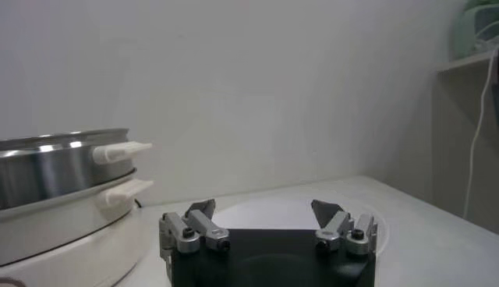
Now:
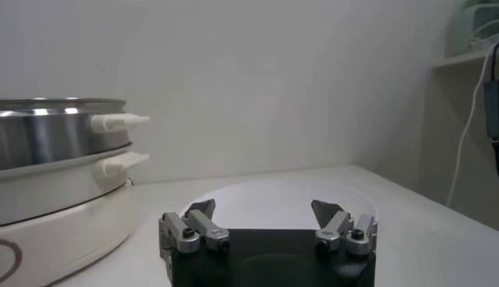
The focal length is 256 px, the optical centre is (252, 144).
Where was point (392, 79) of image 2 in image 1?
[396, 86]
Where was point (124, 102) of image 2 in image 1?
[126, 131]
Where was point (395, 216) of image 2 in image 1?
[407, 231]
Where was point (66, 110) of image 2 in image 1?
[71, 144]
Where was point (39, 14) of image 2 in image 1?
[47, 47]
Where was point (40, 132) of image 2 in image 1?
[45, 169]
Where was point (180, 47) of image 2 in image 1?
[182, 68]
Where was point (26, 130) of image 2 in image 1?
[33, 167]
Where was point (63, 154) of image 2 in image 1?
[68, 187]
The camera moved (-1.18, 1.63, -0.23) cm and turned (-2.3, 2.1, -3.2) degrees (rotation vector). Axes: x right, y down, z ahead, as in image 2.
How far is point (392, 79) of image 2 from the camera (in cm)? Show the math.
Match in image 1: (396, 86)
Lens distortion: small
Corrected for the turn = (396, 86) rotated by (2.3, -2.1, 3.2) degrees = (388, 84)
Shift in y = 84 - 79 = 5 px, too small to triangulate
Estimated depth ≈ 75.2 cm
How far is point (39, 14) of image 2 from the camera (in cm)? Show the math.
Match in image 1: (47, 47)
Lens distortion: small
Corrected for the turn = (47, 47) rotated by (2.3, -2.1, 3.2) degrees = (34, 20)
Shift in y = 20 - 14 = 6 px, too small to triangulate
Estimated depth ≈ 66.4 cm
